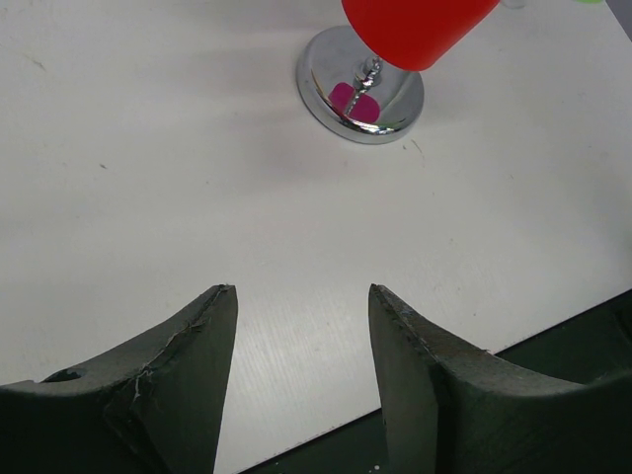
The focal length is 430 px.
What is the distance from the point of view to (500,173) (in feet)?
1.664

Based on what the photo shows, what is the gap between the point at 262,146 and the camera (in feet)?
1.386

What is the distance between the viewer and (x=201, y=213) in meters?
0.380

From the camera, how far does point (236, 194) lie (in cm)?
39.7

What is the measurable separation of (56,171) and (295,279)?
0.224 meters

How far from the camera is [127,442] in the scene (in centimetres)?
6.1

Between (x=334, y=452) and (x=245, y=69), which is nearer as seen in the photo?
(x=334, y=452)

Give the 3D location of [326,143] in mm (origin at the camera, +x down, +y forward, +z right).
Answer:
(-97, 446, 11)

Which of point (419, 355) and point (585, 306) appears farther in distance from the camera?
point (585, 306)

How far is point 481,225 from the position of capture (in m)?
0.473

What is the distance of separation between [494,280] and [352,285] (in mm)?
162

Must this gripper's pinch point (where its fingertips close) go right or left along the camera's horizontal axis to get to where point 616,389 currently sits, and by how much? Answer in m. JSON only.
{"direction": "right", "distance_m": 0.030}

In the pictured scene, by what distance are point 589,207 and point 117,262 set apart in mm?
540

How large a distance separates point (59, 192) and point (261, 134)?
0.188m

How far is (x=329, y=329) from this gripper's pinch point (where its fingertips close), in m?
0.240

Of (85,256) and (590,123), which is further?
(590,123)

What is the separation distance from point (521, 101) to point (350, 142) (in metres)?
0.269

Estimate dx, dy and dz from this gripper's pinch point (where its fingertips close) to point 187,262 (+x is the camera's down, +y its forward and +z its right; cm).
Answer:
(0.2, 21.3, -10.5)

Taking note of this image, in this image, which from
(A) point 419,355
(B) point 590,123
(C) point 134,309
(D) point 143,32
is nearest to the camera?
(A) point 419,355

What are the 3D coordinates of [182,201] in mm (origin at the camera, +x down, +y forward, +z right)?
(-31, 378, -119)

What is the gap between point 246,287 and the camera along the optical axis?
0.370m

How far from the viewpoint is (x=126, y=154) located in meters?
0.378

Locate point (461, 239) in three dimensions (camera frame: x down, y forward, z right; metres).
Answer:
(0.003, 0.458, 0.155)

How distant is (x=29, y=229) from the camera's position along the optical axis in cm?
33.2

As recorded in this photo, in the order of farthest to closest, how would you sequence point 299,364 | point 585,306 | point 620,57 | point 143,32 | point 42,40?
point 620,57
point 585,306
point 143,32
point 42,40
point 299,364

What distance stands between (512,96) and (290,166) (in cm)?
33.2

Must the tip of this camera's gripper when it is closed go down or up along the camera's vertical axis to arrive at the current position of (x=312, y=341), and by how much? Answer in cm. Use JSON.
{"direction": "down", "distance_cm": 7.1}
